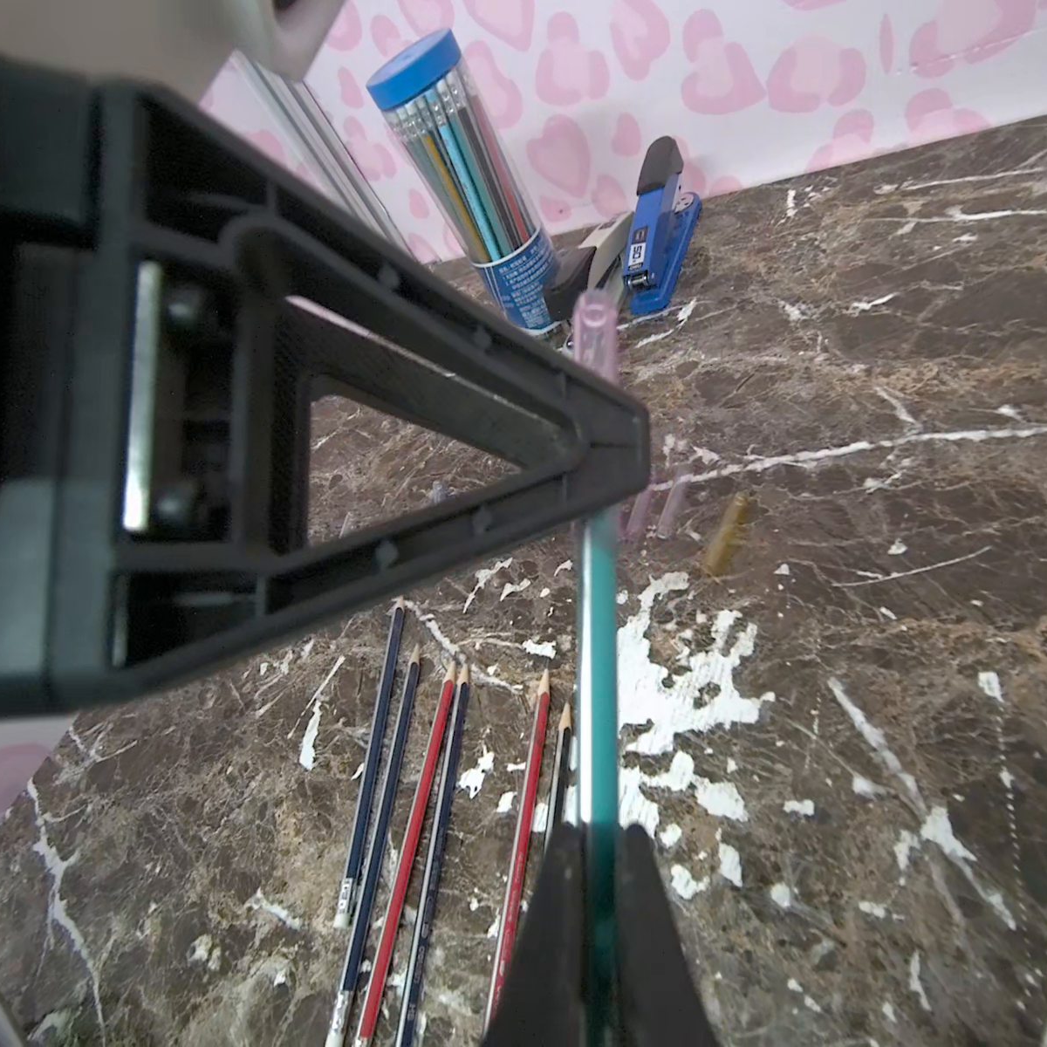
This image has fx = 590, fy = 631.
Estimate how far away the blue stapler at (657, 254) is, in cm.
51.4
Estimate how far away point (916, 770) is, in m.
0.222
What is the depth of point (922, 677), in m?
0.239
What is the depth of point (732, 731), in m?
0.259
